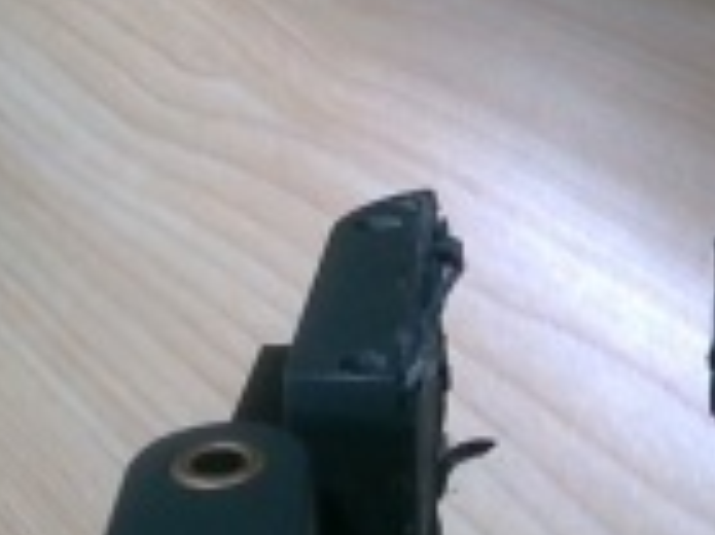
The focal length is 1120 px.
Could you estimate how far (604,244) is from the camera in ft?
0.690

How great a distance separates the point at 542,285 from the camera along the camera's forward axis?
8.35 inches

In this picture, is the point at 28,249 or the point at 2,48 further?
the point at 2,48

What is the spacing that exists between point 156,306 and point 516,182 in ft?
0.278

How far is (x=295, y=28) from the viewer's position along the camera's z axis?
0.273m

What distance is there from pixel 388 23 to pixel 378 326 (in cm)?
18.9

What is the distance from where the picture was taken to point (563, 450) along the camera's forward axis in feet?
0.643

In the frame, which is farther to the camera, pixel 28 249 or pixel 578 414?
pixel 28 249

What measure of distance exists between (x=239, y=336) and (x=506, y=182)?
2.54 inches

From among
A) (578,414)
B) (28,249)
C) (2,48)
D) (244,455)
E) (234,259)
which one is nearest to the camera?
(244,455)

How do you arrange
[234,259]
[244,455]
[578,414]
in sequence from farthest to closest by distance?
[234,259] → [578,414] → [244,455]

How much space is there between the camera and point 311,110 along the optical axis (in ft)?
0.849

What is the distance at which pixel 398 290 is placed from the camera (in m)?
0.088

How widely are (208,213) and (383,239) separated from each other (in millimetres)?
166

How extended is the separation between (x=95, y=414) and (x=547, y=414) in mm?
101

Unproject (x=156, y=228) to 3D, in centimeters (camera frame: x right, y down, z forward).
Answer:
(-4.5, -0.9, 26.4)

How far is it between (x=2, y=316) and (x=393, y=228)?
0.192 m

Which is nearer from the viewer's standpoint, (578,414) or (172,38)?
(578,414)

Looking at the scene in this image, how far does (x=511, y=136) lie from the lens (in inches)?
9.08

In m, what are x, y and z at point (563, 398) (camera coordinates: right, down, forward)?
(0.038, 0.024, 0.200)

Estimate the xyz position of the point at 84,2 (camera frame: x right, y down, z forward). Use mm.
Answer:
(-73, -73, 313)

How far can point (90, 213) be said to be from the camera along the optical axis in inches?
10.84

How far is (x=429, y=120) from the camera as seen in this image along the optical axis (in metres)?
0.242
